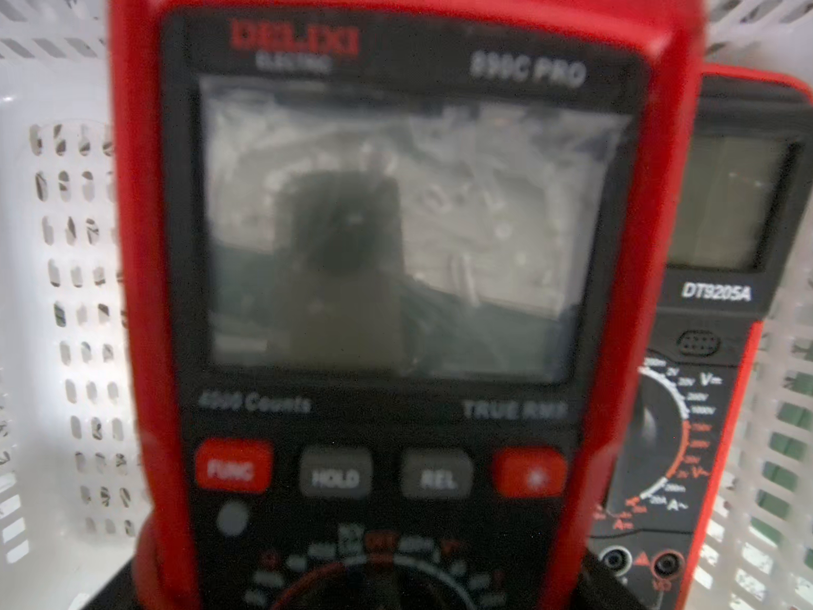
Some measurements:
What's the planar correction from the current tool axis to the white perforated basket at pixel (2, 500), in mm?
left: 144 millimeters / down: 39 millimeters
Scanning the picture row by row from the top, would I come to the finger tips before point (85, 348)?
no
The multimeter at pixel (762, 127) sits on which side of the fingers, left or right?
right
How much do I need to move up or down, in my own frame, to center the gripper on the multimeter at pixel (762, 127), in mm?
up: 87 millimeters
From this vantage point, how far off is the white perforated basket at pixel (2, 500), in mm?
around 143 millimeters
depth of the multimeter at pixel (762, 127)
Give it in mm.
around 97 millimeters
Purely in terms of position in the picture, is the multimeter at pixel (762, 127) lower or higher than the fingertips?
higher
